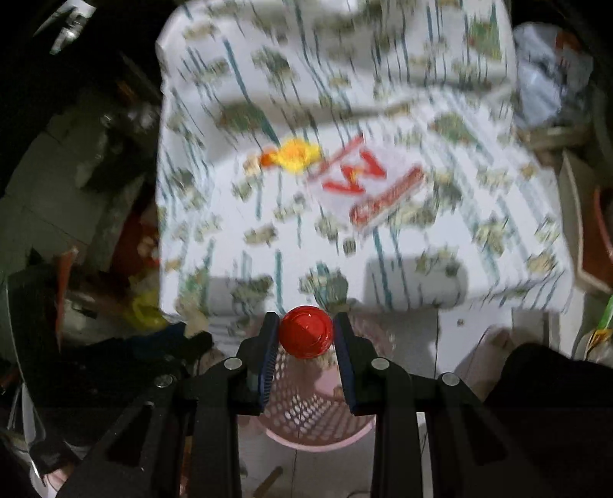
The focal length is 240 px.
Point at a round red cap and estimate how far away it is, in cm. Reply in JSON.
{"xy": [305, 331], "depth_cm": 12.2}
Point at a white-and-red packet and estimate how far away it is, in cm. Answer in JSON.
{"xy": [368, 184], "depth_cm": 25.0}
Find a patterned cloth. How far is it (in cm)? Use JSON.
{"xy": [383, 238], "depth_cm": 22.2}
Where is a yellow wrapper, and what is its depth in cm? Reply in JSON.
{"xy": [297, 156], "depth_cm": 30.1}
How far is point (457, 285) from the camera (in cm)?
18.0
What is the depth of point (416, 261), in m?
0.20
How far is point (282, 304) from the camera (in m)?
0.23
